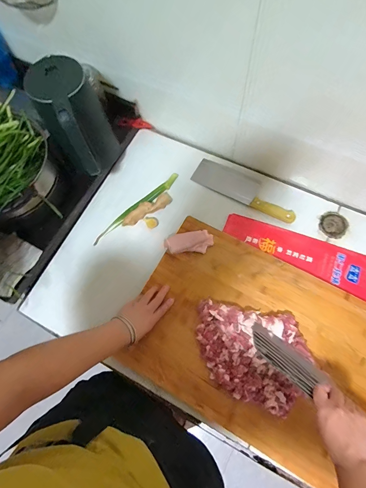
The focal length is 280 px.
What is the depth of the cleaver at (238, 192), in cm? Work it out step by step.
Edge pixels: (195, 169), (295, 215)
True size ≈ 28.8 cm
Size in pixels = √((295 - 195)² + (215 - 169)²) = 110 px
Distance from the camera = focal length × true size / size in pixels = 280 × 28.8 / 110 = 73.3 cm
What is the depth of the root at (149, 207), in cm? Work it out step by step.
Edge pixels: (121, 224), (170, 196)
True size ≈ 14.7 cm
Size in pixels = √((170 - 121)² + (224 - 196)²) = 56 px
Distance from the camera = focal length × true size / size in pixels = 280 × 14.7 / 56 = 73.5 cm
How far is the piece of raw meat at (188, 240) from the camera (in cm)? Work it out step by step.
Edge pixels: (164, 242), (213, 241)
True size ≈ 11.7 cm
Size in pixels = √((213 - 164)² + (242 - 241)²) = 49 px
Distance from the camera = focal length × true size / size in pixels = 280 × 11.7 / 49 = 66.9 cm
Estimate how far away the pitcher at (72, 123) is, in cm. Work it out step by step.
Edge pixels: (40, 58), (105, 170)
True size ≈ 30.1 cm
Size in pixels = √((105 - 40)² + (170 - 58)²) = 129 px
Distance from the camera = focal length × true size / size in pixels = 280 × 30.1 / 129 = 65.3 cm
